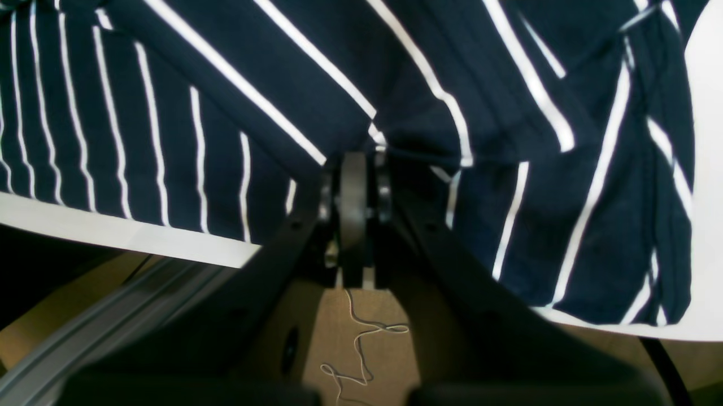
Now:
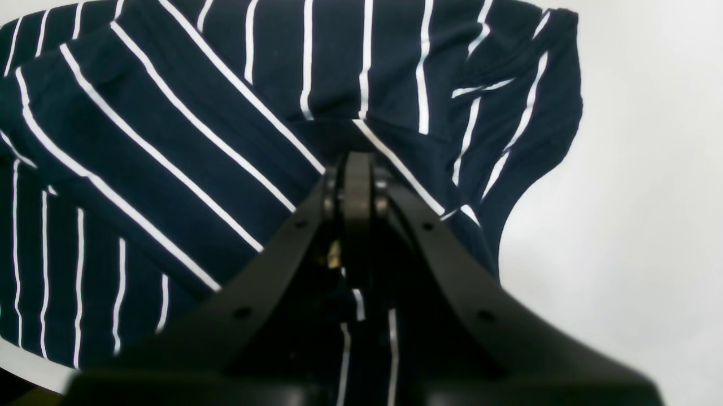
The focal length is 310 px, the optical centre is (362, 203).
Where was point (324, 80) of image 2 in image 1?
out of view
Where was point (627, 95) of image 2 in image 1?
out of view
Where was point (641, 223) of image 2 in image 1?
out of view
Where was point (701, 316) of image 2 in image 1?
out of view
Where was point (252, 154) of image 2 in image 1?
out of view
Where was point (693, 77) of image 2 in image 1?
out of view
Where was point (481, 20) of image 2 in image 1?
out of view
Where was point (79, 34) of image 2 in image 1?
out of view
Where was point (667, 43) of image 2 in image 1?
out of view
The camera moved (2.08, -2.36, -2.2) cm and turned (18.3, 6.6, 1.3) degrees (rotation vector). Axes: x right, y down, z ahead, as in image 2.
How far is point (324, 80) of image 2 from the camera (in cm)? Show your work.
In image 1: out of view, so can't triangulate
Estimated depth ≈ 14.4 cm
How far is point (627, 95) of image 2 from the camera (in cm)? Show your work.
In image 1: out of view, so can't triangulate
Estimated depth ≈ 15.3 cm
